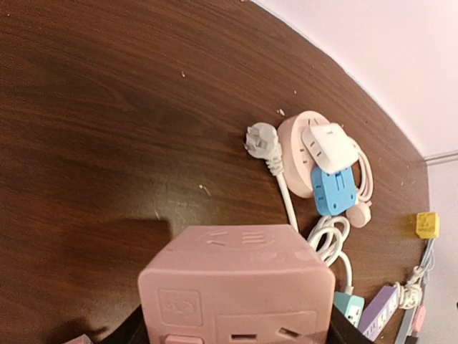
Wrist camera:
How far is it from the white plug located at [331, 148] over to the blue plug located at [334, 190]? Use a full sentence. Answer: A straight line from the white plug located at [331, 148] to the blue plug located at [334, 190] would be 4.5 cm long.
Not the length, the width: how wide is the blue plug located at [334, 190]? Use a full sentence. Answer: Width-wise, the blue plug located at [334, 190] comes in at 4.5 cm.
